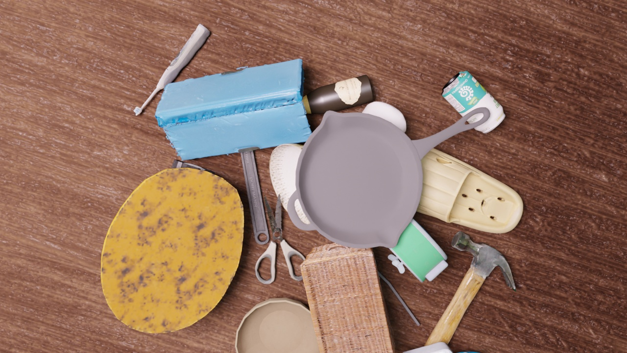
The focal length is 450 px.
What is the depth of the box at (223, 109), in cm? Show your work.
Edge pixels: (157, 122), (302, 99)
Physical span across the line of sight ≈ 23.7 cm
Span in pixels = sqrt((302 - 157)^2 + (122 - 99)^2) = 147 px
Depth = focal length * physical span / span in pixels = 450 * 23.7 / 147 = 72.6 cm
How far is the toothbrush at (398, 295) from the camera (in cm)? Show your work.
Edge pixels: (378, 270), (420, 325)
Physical span across the line of sight ≈ 12.1 cm
Span in pixels = sqrt((420 - 378)^2 + (325 - 270)^2) = 69 px
Depth = focal length * physical span / span in pixels = 450 * 12.1 / 69 = 78.9 cm
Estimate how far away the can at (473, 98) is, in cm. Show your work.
Edge pixels: (450, 79), (497, 126)
Physical span across the line of sight ≈ 11.0 cm
Span in pixels = sqrt((497 - 450)^2 + (126 - 79)^2) = 66 px
Depth = focal length * physical span / span in pixels = 450 * 11.0 / 66 = 75.0 cm
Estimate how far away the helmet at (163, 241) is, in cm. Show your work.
Edge pixels: (174, 167), (174, 331)
Physical span across the line of sight ≈ 26.1 cm
Span in pixels = 331 - 167 = 164 px
Depth = focal length * physical span / span in pixels = 450 * 26.1 / 164 = 71.6 cm
